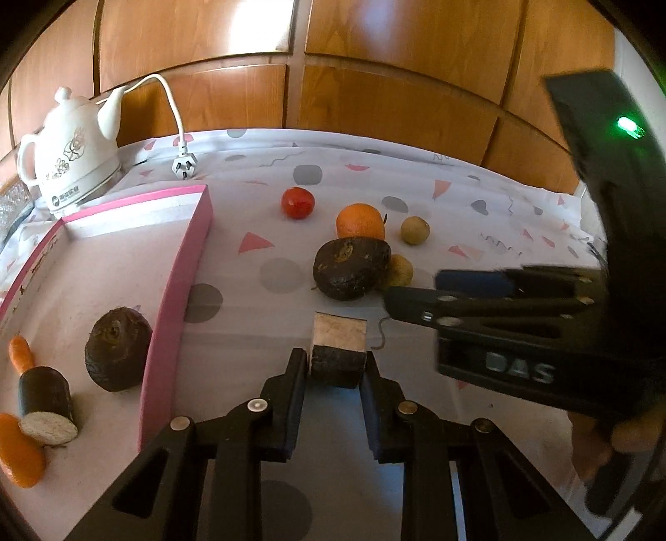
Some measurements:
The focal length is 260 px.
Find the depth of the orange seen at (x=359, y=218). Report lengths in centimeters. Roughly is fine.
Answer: Approx. 17 centimeters
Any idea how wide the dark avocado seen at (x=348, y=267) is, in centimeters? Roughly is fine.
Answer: Approx. 4 centimeters
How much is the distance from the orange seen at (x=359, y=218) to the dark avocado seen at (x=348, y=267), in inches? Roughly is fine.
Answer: Approx. 2 inches
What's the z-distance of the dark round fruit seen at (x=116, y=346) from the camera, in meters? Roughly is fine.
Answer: Approx. 0.08 meters
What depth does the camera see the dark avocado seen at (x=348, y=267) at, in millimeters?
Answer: Approx. 143 millimeters
